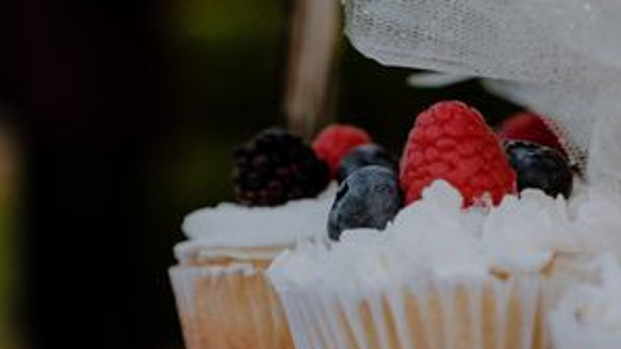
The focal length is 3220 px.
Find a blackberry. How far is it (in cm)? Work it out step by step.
Pixel: (277, 170)
Edge pixels: (235, 170), (327, 168)
Size in the image = sqrt((327 - 235)**2 + (170 - 168)**2) = 92 px
Actual size ~ 2.0 cm
Depth = focal length * actual size / size in the image = 3220 * 2.0 / 92 = 70.0 cm
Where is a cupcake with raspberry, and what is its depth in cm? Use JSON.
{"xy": [431, 312], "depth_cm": 62.1}
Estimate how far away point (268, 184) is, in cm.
70.4
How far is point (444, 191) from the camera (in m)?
0.636
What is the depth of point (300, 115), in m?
0.786
